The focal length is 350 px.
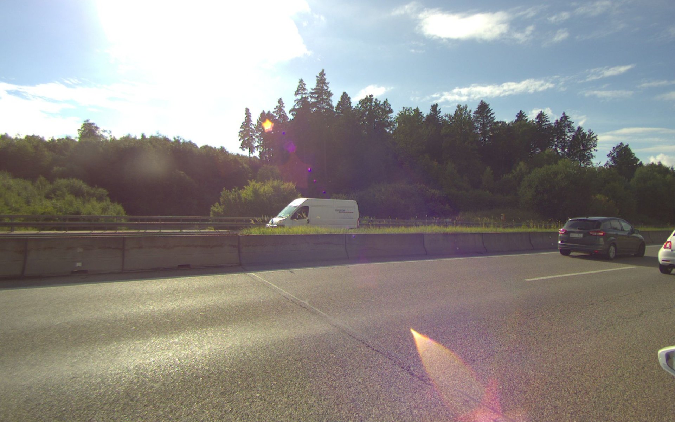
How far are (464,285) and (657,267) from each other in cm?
639

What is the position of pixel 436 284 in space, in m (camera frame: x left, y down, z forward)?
(-2.09, 1.48, 7.52)

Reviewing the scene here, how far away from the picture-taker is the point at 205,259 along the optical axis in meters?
9.17

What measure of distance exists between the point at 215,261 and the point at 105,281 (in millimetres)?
2577

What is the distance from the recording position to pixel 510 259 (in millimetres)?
12135

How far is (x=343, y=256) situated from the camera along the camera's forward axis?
1129 centimetres

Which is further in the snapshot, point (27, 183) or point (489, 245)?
point (27, 183)

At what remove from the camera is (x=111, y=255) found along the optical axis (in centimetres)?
818

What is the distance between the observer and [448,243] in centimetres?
1407

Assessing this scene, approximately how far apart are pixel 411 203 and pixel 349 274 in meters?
49.7

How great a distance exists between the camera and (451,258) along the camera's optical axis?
12.1 m

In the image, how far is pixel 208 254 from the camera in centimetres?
933

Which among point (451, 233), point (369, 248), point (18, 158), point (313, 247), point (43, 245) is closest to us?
point (43, 245)

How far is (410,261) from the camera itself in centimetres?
1116

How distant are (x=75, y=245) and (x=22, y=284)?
1.22 m

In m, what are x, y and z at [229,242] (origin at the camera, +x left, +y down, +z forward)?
(3.09, 0.78, 9.65)

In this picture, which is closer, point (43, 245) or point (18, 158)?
point (43, 245)

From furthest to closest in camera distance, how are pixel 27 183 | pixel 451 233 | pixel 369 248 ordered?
pixel 27 183
pixel 451 233
pixel 369 248

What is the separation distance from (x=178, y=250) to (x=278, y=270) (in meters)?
2.63

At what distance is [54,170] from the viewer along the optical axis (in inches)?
2985

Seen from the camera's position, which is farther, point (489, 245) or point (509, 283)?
point (489, 245)

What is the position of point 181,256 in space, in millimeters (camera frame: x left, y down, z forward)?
(4103, 1080, 8957)

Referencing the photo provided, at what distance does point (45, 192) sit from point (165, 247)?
70.4m
